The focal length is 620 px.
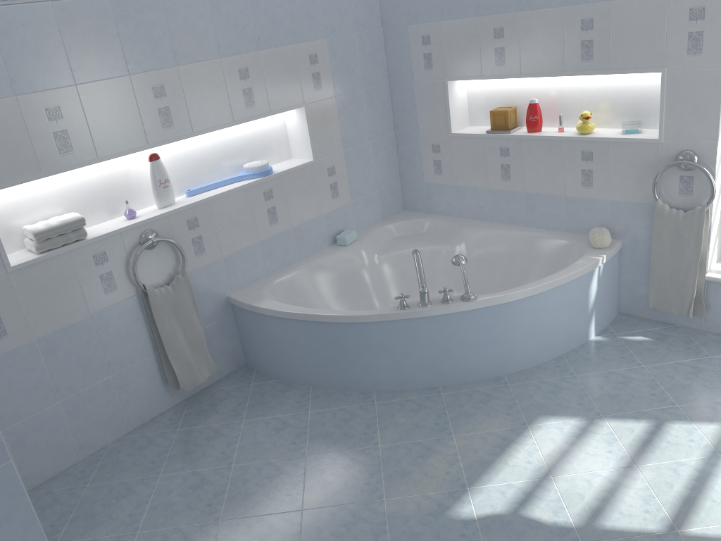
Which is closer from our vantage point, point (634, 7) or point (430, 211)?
point (634, 7)

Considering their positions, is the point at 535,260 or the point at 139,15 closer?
the point at 139,15

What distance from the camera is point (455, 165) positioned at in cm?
399

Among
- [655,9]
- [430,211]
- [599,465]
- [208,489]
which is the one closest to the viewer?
[599,465]

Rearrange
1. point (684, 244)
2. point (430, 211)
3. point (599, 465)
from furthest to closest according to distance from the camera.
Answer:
point (430, 211) > point (684, 244) > point (599, 465)

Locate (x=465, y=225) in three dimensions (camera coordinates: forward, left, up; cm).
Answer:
(397, -67, 28)

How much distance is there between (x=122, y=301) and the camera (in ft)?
9.89

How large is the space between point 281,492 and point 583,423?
4.40ft

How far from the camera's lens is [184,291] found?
3.18 meters

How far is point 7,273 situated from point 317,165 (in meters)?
1.80

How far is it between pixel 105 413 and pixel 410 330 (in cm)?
154

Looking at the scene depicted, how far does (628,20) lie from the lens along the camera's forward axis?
9.77ft

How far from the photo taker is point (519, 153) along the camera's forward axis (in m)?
3.64

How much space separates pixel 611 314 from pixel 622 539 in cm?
157

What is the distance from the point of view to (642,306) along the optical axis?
137 inches

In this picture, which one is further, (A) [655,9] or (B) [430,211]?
(B) [430,211]

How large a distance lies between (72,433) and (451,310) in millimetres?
1885

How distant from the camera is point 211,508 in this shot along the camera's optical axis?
2.57 metres

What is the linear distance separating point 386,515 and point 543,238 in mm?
1946

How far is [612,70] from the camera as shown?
3.11 m

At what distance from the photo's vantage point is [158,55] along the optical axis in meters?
2.93

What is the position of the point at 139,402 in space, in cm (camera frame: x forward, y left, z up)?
(318, 112, -67)

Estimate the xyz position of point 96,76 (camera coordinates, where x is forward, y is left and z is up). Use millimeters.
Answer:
(2746, 1163, 853)
